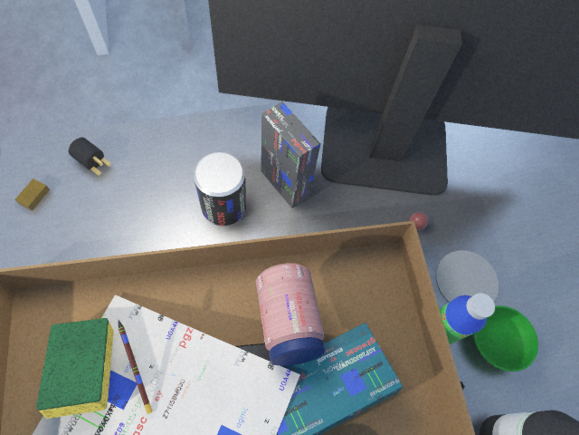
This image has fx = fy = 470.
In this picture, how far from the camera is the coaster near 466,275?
741 mm
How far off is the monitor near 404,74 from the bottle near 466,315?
325 mm
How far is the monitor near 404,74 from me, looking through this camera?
629 mm
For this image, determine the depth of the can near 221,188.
661 mm
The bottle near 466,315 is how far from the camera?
590 mm
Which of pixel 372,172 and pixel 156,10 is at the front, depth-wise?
pixel 372,172
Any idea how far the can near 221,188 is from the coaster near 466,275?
408 mm
